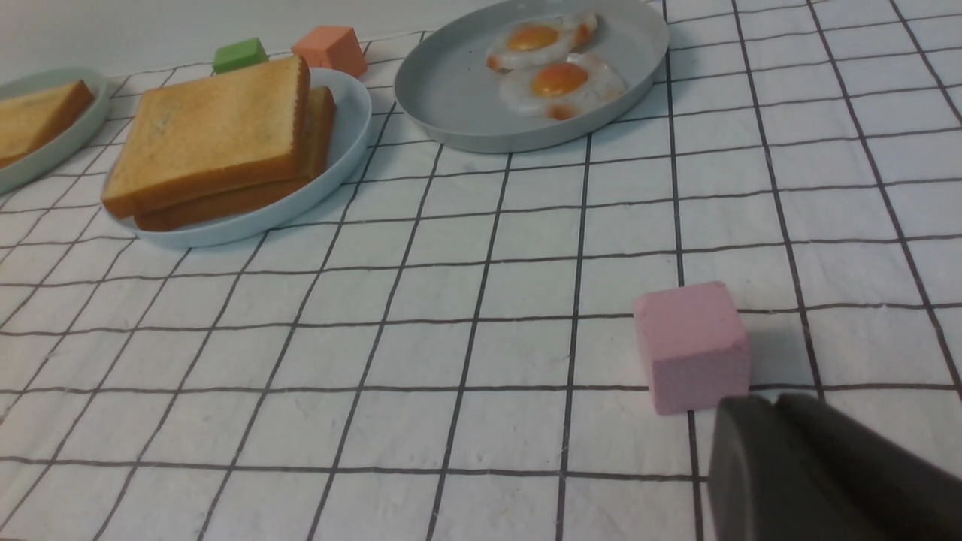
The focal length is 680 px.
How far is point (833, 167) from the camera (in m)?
0.35
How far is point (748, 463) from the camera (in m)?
0.09
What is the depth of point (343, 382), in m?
0.32
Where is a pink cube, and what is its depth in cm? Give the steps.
Position in the image: (693, 339)
Endpoints: (683, 287), (705, 407)
Size in pixels = sqrt((705 - 683)^2 + (407 - 287)^2) = 122 px
Physical size: about 4.8 cm
Distance = focal length * physical size / size in pixels = 680 * 4.8 / 122 = 26.8 cm
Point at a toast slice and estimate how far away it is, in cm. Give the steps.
Position in the image: (215, 143)
Endpoints: (118, 159), (304, 114)
Size in pixels = sqrt((304 - 118)^2 + (159 - 114)^2) = 191 px
Physical size: about 12.1 cm
Distance = focal length * physical size / size in pixels = 680 * 12.1 / 191 = 43.1 cm
